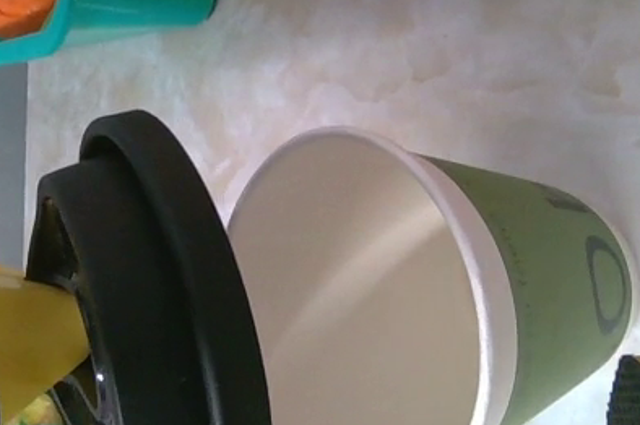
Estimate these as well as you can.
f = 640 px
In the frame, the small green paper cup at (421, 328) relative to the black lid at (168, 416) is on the right.
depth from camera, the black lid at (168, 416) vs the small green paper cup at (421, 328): closer
